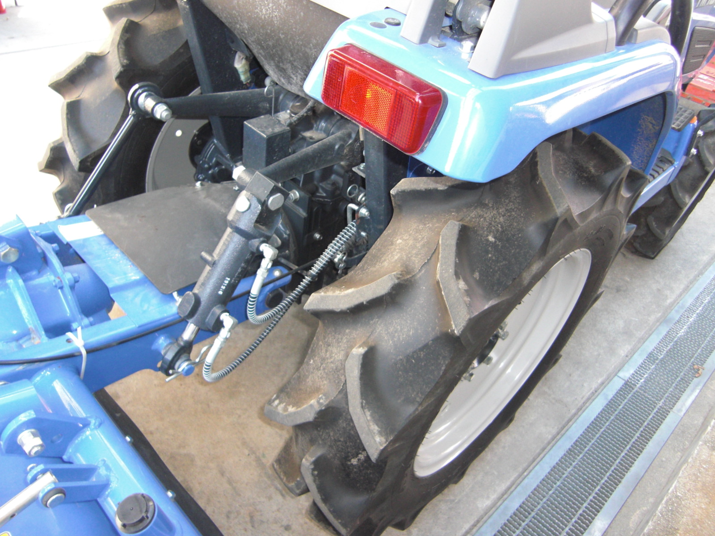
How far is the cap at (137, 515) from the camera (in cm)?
62.7
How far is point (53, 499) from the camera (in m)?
0.606
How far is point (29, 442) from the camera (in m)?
0.638
